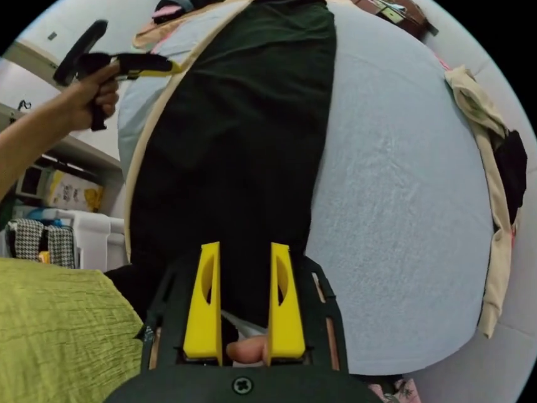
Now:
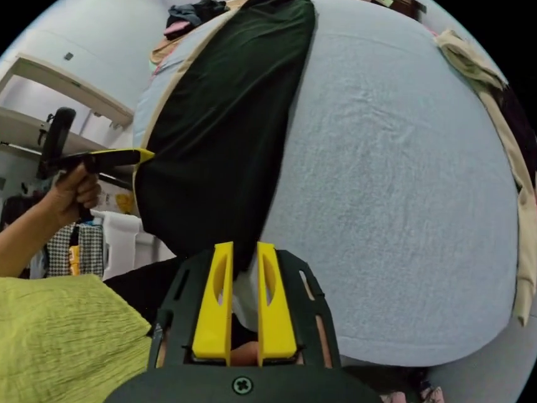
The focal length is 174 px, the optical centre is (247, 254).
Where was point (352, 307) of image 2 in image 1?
[359, 336]
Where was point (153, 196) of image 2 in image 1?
[160, 225]
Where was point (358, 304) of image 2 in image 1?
[363, 333]
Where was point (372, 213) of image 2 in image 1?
[382, 263]
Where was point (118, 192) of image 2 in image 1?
[86, 186]
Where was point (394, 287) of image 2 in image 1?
[390, 319]
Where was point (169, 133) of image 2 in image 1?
[178, 147]
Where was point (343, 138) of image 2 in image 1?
[368, 191]
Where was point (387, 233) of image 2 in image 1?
[390, 280]
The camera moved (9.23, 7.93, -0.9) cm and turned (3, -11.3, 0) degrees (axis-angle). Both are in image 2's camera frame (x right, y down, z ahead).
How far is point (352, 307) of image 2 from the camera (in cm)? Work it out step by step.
In image 1: (359, 336)
Lens distortion: too large to triangulate
Estimated depth: about 19.8 cm
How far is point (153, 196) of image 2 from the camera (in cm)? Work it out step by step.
In image 1: (160, 225)
Lens distortion: too large to triangulate
Estimated depth: about 29.6 cm
